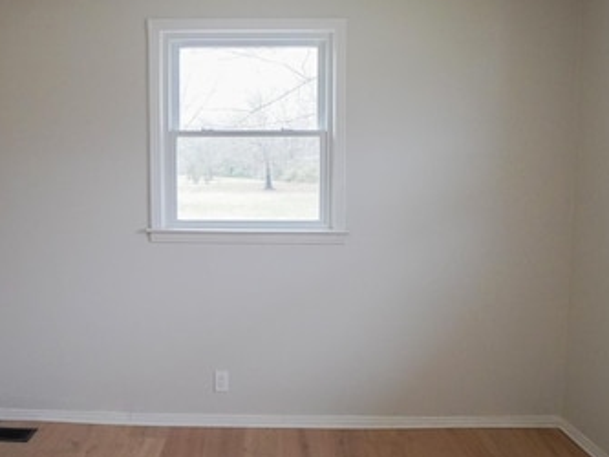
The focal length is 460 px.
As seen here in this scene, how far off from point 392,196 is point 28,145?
2053 mm

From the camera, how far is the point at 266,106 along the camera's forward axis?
2586 mm

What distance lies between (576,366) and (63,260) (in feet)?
9.54

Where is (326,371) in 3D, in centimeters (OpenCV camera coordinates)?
(11, 81, 266)

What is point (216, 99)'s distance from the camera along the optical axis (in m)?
2.57

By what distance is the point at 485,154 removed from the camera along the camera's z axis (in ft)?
8.58

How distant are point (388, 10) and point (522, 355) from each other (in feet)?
6.76

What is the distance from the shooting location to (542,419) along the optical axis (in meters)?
2.80

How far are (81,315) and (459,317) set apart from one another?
2148mm

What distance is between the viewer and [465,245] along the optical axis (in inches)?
105

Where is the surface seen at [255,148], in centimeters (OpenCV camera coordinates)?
(-30, -46, 260)

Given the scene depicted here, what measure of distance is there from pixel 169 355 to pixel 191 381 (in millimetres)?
194

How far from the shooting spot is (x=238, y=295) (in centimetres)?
259

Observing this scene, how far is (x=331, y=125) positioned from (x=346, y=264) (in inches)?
30.7

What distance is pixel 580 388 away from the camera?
266cm

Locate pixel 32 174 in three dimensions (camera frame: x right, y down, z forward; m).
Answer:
(-1.54, -0.31, 2.44)

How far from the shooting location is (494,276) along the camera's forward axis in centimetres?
269

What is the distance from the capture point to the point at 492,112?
260 cm
